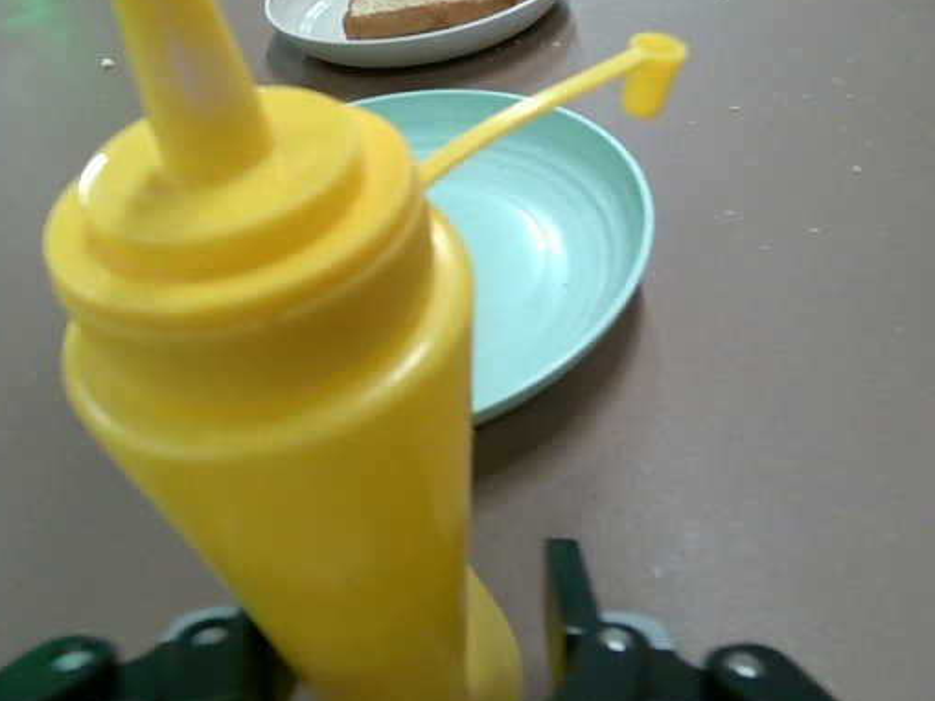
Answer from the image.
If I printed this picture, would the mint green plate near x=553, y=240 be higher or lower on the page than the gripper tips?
The mint green plate near x=553, y=240 is higher in the picture.
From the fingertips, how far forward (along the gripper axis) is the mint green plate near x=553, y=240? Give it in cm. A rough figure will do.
12 cm in the pointing direction.
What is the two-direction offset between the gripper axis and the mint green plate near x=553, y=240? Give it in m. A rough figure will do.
Move 0.04 m to the right and 0.08 m up.
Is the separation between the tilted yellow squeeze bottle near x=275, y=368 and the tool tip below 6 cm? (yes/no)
No
